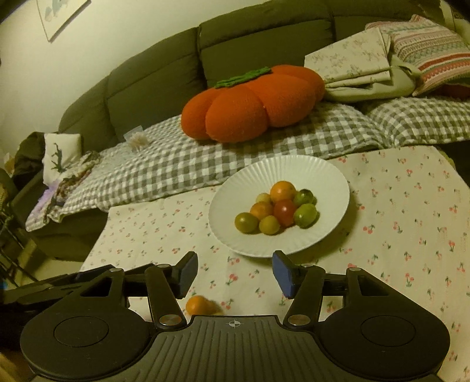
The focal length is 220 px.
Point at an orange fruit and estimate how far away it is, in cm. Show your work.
Position in the image: (283, 190)
Edges: (269, 193), (294, 188)
Apparent size = sqrt((294 - 269)**2 + (193 - 188)**2) = 25 px
Physical size ~ 3.9 cm
Depth = focal length * physical size / apparent size = 220 * 3.9 / 25 = 34.3 cm
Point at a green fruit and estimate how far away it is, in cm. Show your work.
Position in the image: (247, 222)
Edges: (236, 216), (255, 229)
Apparent size = sqrt((255 - 236)**2 + (229 - 216)**2) = 23 px
Physical size ~ 3.1 cm
Depth = focal length * physical size / apparent size = 220 * 3.1 / 23 = 29.7 cm
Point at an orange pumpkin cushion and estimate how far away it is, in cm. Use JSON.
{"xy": [237, 112], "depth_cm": 38.8}
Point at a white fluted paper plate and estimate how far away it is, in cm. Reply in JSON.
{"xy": [310, 173], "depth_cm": 33.8}
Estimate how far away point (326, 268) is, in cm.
23.7
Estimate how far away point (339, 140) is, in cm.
37.2
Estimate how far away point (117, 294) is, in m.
0.065
